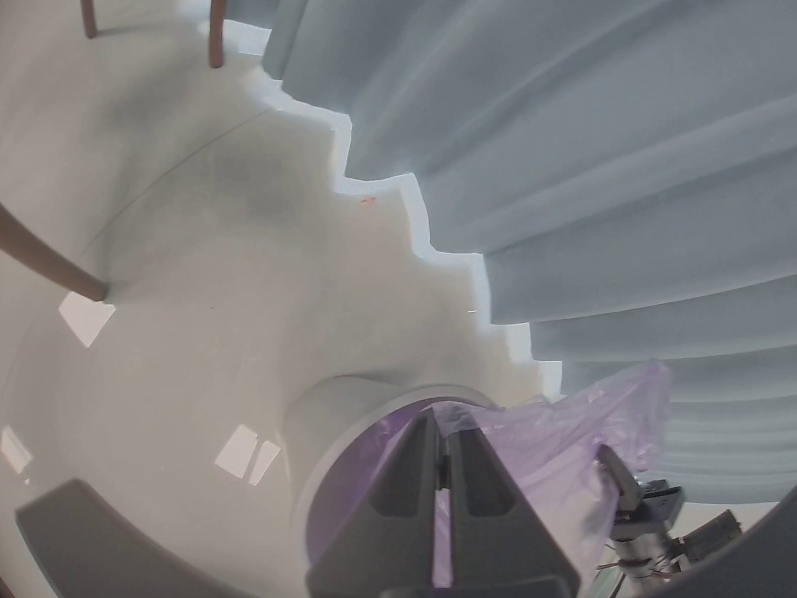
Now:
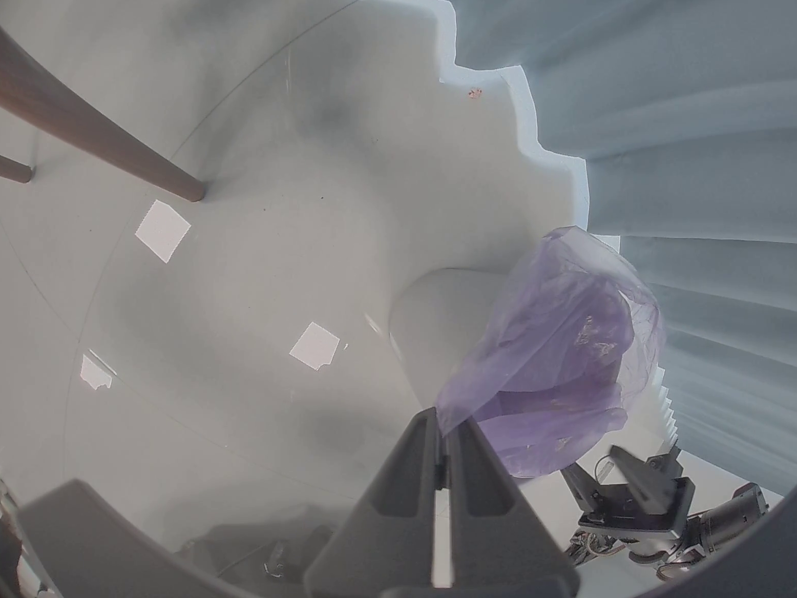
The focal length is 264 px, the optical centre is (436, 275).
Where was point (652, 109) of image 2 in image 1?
[524, 205]
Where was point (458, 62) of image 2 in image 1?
[348, 174]
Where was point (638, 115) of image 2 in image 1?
[513, 211]
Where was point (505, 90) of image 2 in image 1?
[398, 197]
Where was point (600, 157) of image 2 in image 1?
[495, 250]
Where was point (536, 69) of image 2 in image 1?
[425, 176]
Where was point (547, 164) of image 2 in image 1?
[443, 264]
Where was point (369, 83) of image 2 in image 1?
[265, 195]
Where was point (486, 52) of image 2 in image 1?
[373, 163]
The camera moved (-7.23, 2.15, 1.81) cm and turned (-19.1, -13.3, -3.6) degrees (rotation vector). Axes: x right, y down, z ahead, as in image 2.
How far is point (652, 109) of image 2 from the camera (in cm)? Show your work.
Same point in image 1: (524, 205)
Lens distortion: too large to triangulate
Estimated depth ≈ 24.0 cm
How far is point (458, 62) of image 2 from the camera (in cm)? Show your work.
Same point in image 1: (348, 174)
Lens distortion: too large to triangulate
Estimated depth ≈ 33.9 cm
